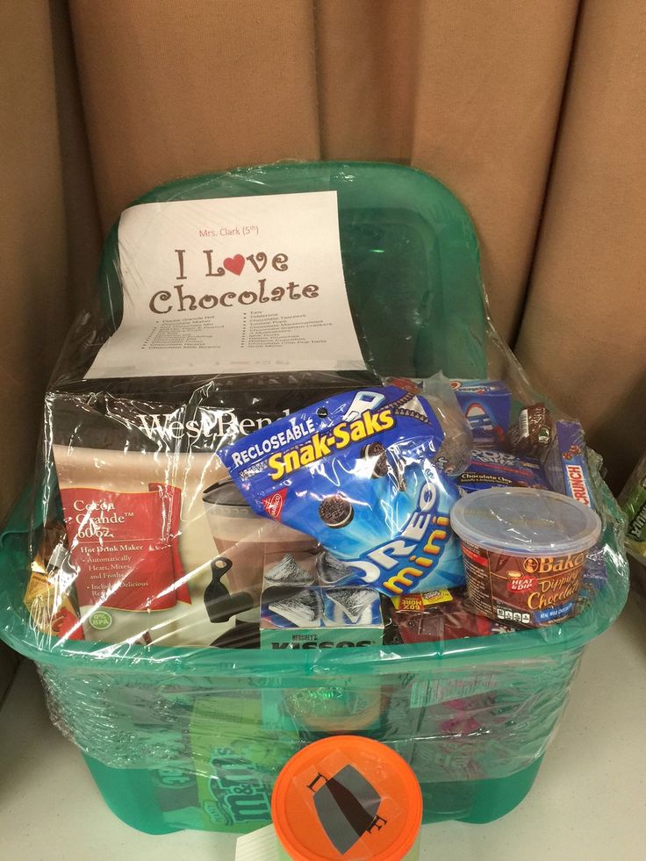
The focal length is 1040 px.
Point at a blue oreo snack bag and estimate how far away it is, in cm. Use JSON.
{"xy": [359, 485], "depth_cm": 76.5}
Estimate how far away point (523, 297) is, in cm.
103.9
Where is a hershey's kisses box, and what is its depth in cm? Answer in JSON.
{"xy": [316, 607], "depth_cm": 74.7}
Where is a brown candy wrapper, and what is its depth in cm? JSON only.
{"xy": [531, 431], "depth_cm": 87.3}
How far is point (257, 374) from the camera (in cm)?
82.5
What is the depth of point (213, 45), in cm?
90.0
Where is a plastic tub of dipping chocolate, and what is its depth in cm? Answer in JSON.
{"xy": [523, 552], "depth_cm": 70.6}
